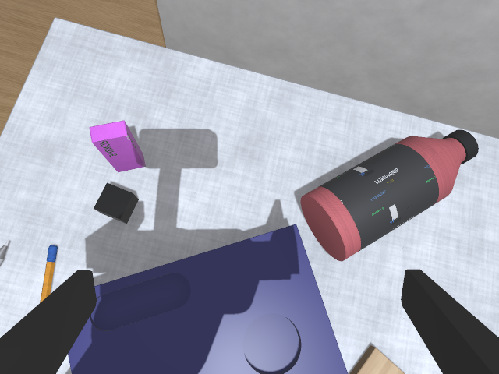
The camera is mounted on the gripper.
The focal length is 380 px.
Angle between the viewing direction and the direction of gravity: 15 deg
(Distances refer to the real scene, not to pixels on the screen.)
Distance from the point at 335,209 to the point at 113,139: 18 centimetres
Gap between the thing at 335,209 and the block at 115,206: 14 centimetres
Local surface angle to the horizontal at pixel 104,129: 1 deg
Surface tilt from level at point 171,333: 0 deg
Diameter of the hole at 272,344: 5 centimetres
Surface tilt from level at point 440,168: 13 deg
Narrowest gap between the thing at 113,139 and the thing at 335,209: 14 centimetres
